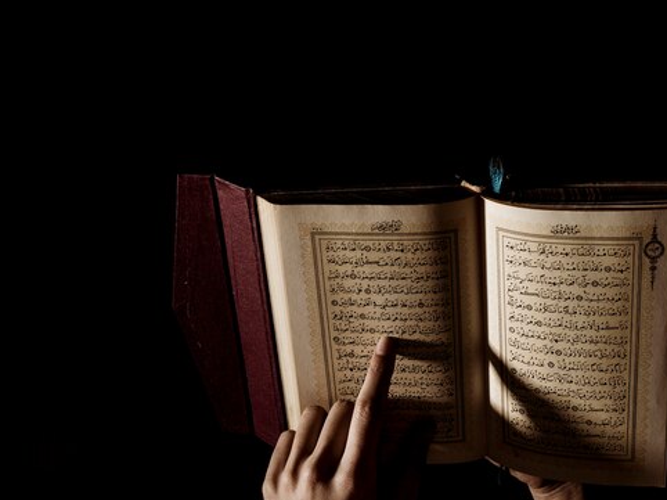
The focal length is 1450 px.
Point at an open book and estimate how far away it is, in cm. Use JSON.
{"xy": [465, 313], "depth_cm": 86.6}
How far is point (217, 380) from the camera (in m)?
0.953
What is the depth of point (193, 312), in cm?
92.2
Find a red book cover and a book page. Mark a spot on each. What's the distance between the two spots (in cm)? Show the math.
Red book cover: at (226, 305), depth ≈ 91.9 cm
Book page: at (581, 340), depth ≈ 84.7 cm
Gap across the image ≈ 21.9 cm
Depth gap = 91.9 − 84.7 = 7.2 cm
Total distance = √(gap across the image² + depth gap²) = √(21.9² + 7.2²) = 23.1 cm
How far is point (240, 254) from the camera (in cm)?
88.2
